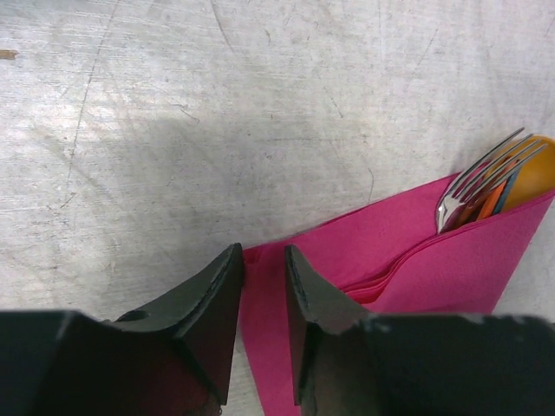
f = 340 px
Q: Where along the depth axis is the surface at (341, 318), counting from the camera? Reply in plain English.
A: From the viewpoint of this photo, the surface at (341, 318) is 7.2 cm away.
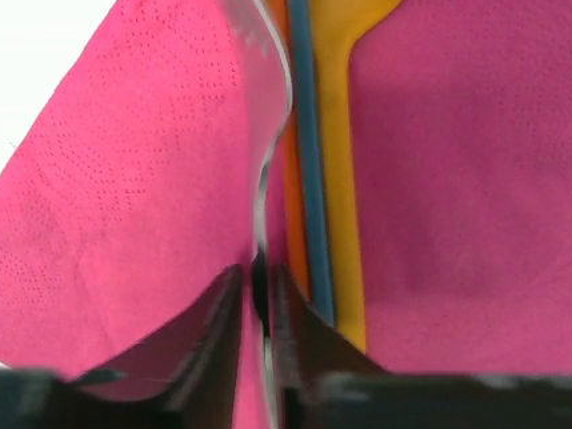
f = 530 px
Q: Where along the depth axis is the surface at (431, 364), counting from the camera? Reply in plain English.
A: From the viewpoint of this photo, the surface at (431, 364) is 16.4 cm away.
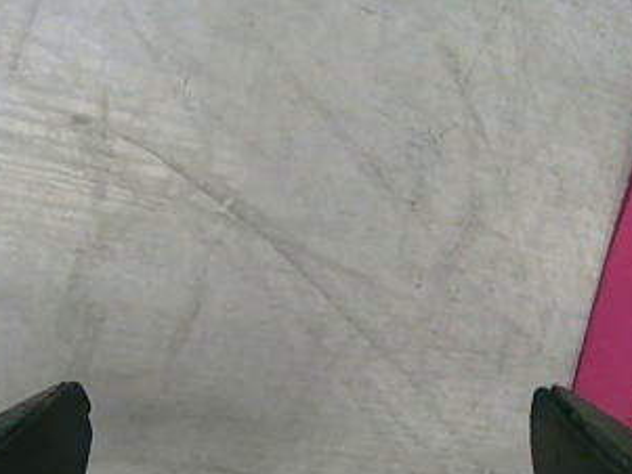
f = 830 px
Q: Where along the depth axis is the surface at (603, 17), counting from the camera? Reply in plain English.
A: From the viewpoint of this photo, the surface at (603, 17) is 29.2 cm away.
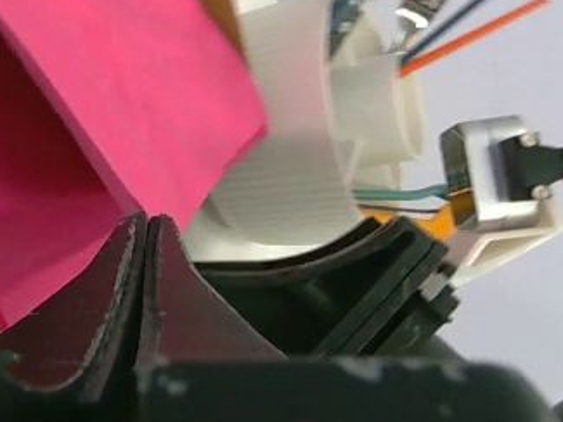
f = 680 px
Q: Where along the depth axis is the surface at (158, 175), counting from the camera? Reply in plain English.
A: From the viewpoint of this photo, the surface at (158, 175) is 25.1 cm away.
